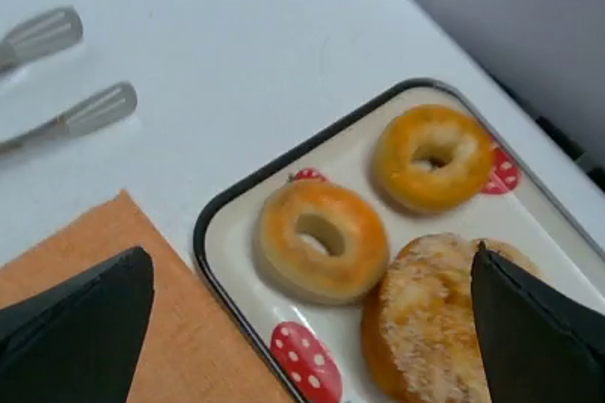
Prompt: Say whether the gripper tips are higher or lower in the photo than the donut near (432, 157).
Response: lower

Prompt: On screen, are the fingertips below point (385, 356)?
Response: no

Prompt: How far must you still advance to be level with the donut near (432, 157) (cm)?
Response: 20.3 centimeters

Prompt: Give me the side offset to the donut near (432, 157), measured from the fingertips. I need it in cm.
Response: right by 7.2 centimeters

